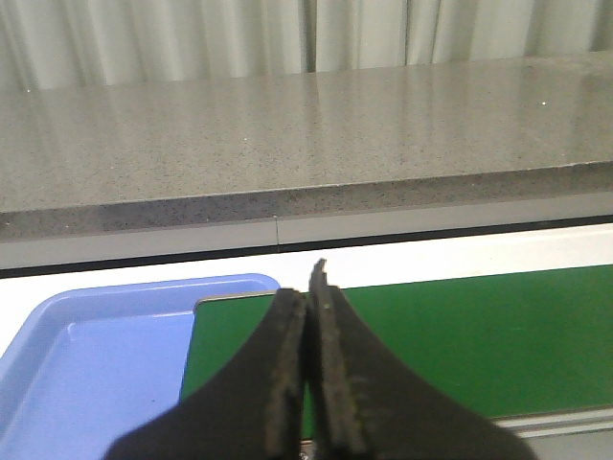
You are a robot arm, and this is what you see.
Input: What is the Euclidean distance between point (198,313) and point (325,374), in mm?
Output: 357mm.
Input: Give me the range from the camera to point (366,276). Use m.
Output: 0.570m.
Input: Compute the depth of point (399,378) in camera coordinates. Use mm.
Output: 75mm.
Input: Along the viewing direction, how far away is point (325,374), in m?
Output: 0.083m.
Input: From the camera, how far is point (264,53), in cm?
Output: 114.7cm.
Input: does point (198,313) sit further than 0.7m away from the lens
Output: No.
